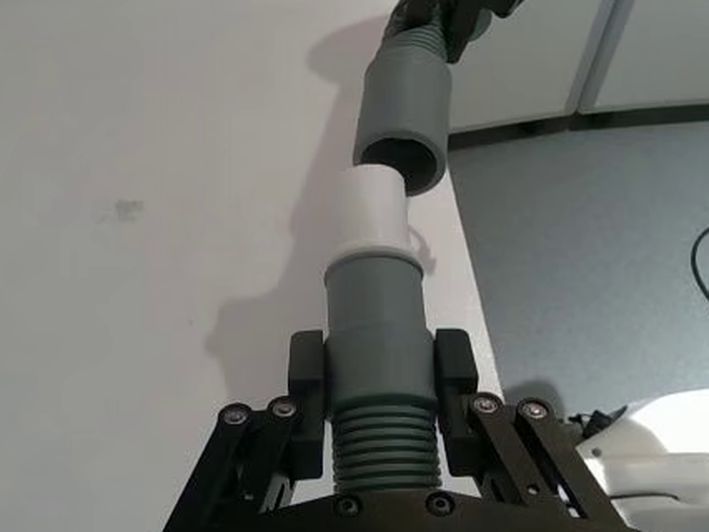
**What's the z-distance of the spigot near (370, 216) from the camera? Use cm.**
19.6 centimeters

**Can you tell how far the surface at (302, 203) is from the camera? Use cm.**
39.6 centimeters

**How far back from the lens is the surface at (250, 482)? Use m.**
0.150 meters

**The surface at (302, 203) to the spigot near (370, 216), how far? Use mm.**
205 millimeters

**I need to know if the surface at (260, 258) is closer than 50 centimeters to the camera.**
Yes

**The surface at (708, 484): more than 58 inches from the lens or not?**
No

